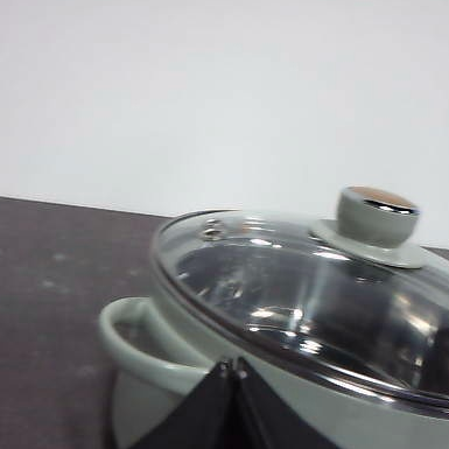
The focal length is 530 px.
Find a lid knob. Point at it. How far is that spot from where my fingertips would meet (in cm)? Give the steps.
Where the fingertips would meet: at (232, 374), depth ≈ 13.3 cm
Lid knob: at (376, 217), depth ≈ 28.9 cm
Ahead = object depth - fingertip depth = 28.9 - 13.3 = 15.6 cm
Right of the fingertips ≈ 7.8 cm
Down from the fingertips ≈ -5.4 cm
Total distance = sqrt(ahead^2 + right^2 + down^2) = sqrt(15.6^2 + 7.8^2 + (-5.4)^2) = 18.3 cm
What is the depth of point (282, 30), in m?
0.780
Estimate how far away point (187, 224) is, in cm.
35.3
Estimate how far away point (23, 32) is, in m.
0.666
